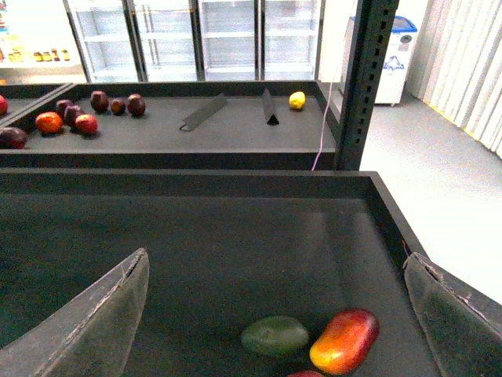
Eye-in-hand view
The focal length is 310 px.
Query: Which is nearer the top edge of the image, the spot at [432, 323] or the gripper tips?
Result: the gripper tips
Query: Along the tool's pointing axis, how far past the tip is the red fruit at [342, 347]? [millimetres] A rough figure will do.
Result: 188
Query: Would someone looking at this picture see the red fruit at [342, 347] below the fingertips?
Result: yes
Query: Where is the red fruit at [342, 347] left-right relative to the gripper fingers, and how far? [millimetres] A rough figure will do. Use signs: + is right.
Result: +117
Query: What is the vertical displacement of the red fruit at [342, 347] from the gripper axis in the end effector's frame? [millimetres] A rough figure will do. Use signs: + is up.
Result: -330
